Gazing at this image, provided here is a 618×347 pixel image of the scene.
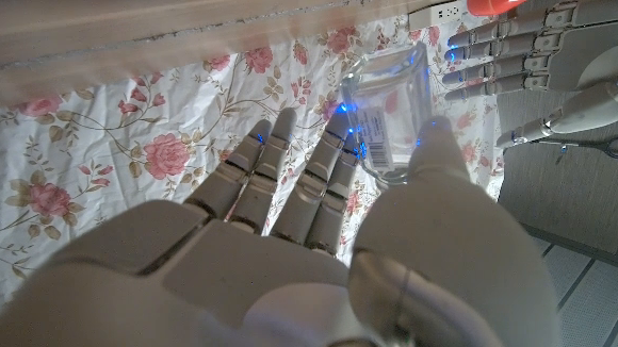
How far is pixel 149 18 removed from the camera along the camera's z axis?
0.17 metres

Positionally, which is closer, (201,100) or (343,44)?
(201,100)

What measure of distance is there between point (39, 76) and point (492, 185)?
4.045ft

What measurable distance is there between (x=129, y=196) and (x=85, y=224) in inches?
3.32

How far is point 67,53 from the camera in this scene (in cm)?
19.7

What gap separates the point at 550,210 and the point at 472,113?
1330mm

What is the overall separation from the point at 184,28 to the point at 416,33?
0.70 metres

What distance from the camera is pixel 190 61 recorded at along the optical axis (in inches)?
16.54

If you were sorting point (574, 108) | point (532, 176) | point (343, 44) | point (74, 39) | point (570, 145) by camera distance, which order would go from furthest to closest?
point (532, 176) → point (570, 145) → point (343, 44) → point (574, 108) → point (74, 39)

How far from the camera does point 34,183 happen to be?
40.1 cm

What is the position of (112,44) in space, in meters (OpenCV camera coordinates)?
(-0.171, -0.104, 0.209)

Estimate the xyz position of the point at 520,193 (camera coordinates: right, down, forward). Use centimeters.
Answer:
(150.3, 13.2, 167.4)

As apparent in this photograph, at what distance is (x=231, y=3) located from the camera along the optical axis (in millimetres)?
193

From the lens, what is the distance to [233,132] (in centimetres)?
52.9

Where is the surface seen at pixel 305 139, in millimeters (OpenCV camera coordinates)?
(-9, -77, 598)

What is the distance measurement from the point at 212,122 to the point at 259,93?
4.65 inches

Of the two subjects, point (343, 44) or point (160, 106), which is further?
point (343, 44)

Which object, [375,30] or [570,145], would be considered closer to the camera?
[375,30]

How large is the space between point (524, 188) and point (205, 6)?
2.16 m

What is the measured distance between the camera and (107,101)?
0.42 m

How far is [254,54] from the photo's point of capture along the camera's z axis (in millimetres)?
515

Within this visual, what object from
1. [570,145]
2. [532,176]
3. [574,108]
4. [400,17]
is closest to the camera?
[574,108]

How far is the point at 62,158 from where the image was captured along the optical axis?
409mm
